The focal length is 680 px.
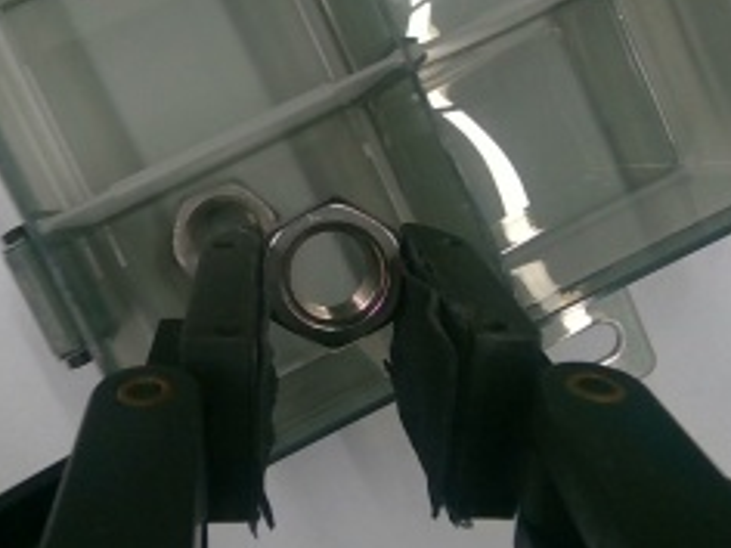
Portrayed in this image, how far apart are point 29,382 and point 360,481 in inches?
3.01

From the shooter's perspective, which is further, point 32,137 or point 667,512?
point 32,137

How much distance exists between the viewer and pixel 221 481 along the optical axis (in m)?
0.07

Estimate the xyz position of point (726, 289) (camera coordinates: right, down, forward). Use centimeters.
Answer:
(8.3, 0.3, 17.0)

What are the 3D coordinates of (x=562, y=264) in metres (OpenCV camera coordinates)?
(0.043, -0.002, 0.158)

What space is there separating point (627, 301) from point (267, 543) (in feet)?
0.32

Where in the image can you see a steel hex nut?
[329, 329]

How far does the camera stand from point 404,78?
0.366 ft

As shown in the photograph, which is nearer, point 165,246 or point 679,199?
point 165,246

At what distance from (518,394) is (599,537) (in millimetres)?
19

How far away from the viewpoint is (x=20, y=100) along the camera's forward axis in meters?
0.13

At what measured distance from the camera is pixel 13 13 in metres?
0.13

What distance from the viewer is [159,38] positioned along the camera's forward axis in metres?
0.13

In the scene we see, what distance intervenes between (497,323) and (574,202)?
90 millimetres

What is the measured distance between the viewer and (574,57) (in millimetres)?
153

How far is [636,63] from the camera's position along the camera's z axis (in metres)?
0.16

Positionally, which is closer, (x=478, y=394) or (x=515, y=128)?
(x=478, y=394)

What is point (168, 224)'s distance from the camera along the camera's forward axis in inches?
5.41
